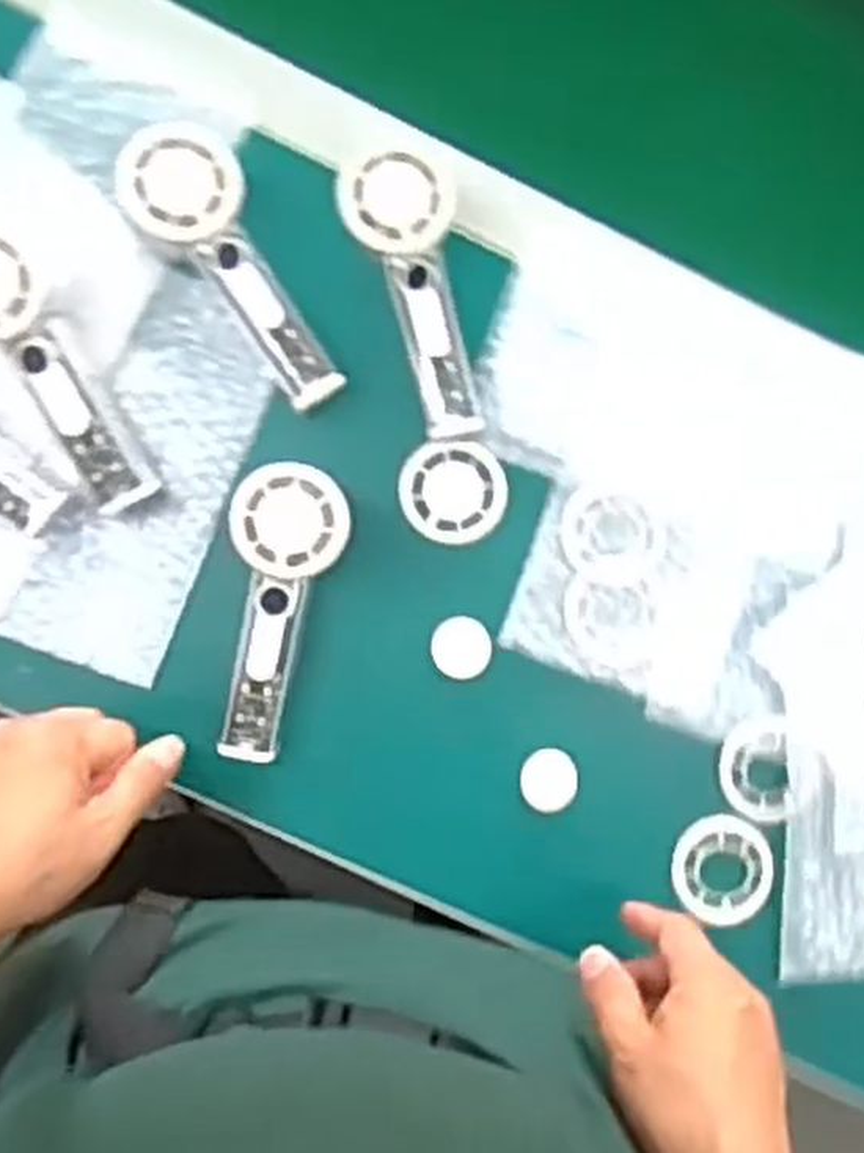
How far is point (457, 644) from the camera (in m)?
0.682
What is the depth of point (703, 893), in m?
0.693
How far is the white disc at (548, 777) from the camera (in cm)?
68.4
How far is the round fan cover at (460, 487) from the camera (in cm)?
68.6
